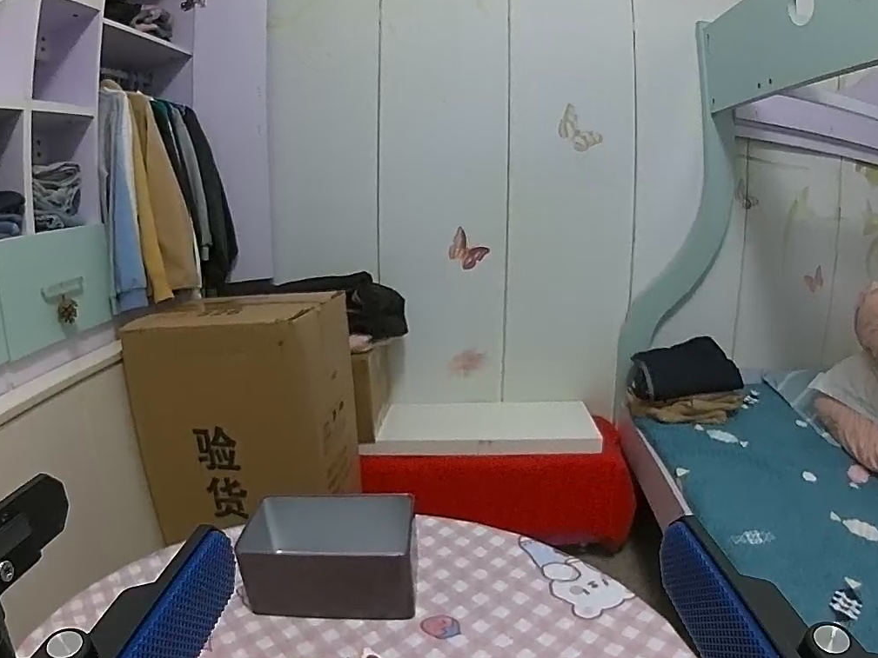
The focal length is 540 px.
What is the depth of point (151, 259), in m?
1.144
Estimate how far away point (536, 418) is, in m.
1.645
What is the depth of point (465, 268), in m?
1.668
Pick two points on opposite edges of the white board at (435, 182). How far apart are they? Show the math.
Actual span ~ 39.6 cm
Opposite edges: (380, 182), (508, 184)
Apparent span = sqrt((508 - 380)**2 + (184 - 182)**2) = 128 px
